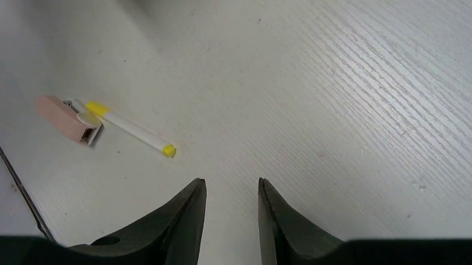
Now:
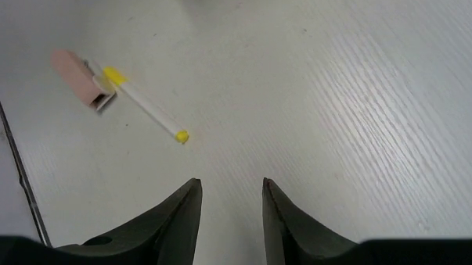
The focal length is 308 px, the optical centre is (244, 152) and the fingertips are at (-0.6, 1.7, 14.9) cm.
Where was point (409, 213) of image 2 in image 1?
[402, 175]
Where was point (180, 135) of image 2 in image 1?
[167, 150]
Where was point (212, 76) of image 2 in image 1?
[184, 86]
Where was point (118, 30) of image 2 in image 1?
[91, 64]
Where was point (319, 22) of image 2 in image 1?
[271, 8]
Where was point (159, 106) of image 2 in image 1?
[143, 127]
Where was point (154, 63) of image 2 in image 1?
[130, 88]
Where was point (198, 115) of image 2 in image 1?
[180, 127]
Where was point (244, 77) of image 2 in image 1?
[214, 80]
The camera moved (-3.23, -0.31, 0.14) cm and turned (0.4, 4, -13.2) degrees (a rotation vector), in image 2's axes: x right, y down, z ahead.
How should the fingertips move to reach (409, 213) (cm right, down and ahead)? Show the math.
Same point in image 1: (402, 175)
Lens distortion: small
With the camera's turn undone = (402, 175) rotated by (-0.4, -4, 13.2) degrees = (367, 208)
Shift in x = 367 - 409 = -42 px
Pixels from centre = 367 - 244 = 123 px
Depth = (focal length × move right - pixels from centre × move ahead) / shift = (308 × (-3.23) - 123 × 0.14) / (-42) = (-994.84 - 17.22) / (-42) = -1012.06 / (-42) = 24.1 cm
Right of the camera ≈ 13.1 cm
Down from the camera ≈ 4.8 cm
Offset = (right, down, depth) - fingertips = (13.1, 4.8, 24.1) - (-0.6, 1.7, 14.9) = (13.7, 3.1, 9.2) cm
Would the fingertips close on that exact spot? no
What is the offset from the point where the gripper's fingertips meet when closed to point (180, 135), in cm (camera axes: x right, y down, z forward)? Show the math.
Same point in image 1: (167, 150)
Lens distortion: small
With the camera's turn undone = (167, 150) rotated by (-0.4, -4, 13.2) degrees = (146, 132)
Shift in x = 146 - 180 = -34 px
Pixels from centre = 146 - 244 = -98 px
Depth = (focal length × move right - pixels from centre × move ahead) / shift = (308 × (-3.23) - (-98) × 0.14) / (-34) = (-994.84 - (-13.72)) / (-34) = -981.12 / (-34) = 28.9 cm
Right of the camera = (x - centre x) × depth / focal length = (180 - 244) × 28.9 / 308 = -6.0 cm
Down from the camera = (y - centre y) × depth / focal length = (135 - 152) × 28.9 / 308 = -1.6 cm
Offset = (right, down, depth) - fingertips = (-6.0, -1.6, 28.9) - (-0.6, 1.7, 14.9) = (-5.4, -3.3, 14.0) cm
Would the fingertips close on that exact spot? no
